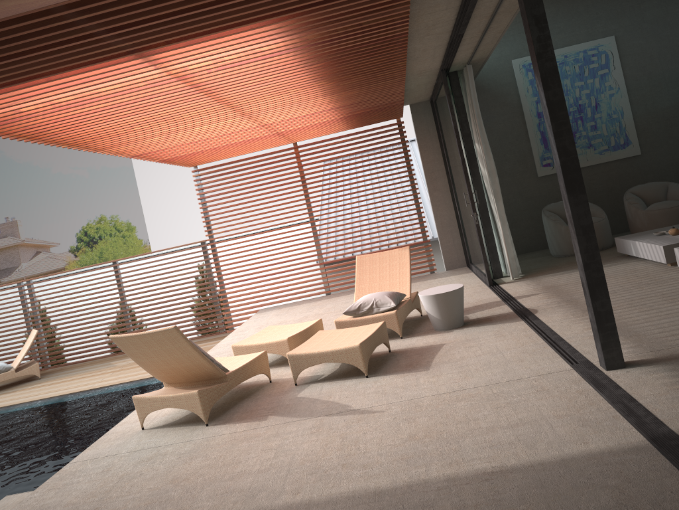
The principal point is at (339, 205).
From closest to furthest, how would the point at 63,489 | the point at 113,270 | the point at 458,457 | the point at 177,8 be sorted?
the point at 458,457 < the point at 177,8 < the point at 63,489 < the point at 113,270

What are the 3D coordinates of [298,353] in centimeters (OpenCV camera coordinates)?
(-36, 128, 507)

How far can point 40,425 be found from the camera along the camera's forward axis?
22.8 feet

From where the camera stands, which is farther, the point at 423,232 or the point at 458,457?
the point at 423,232

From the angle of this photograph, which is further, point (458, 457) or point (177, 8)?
point (177, 8)

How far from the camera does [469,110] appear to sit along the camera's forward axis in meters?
8.39

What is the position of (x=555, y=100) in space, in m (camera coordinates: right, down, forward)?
(1.40, -0.68, 3.80)

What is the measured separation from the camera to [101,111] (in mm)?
5498

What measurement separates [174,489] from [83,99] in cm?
317

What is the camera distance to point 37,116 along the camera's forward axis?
16.7 ft

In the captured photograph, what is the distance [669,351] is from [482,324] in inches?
82.8

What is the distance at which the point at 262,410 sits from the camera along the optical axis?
15.2ft

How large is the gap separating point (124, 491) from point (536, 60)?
377 centimetres

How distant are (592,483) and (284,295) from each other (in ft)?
27.2

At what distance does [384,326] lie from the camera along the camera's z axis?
5.53 metres

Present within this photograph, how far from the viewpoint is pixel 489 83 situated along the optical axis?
10110mm

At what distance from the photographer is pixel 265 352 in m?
5.40

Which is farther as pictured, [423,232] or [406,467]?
[423,232]

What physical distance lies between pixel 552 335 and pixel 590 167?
19.5 feet

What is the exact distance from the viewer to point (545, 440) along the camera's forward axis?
3.06 m

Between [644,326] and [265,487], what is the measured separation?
313cm

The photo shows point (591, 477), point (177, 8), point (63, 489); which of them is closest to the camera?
point (591, 477)

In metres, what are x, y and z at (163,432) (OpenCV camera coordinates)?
(-1.39, 1.79, 4.62)
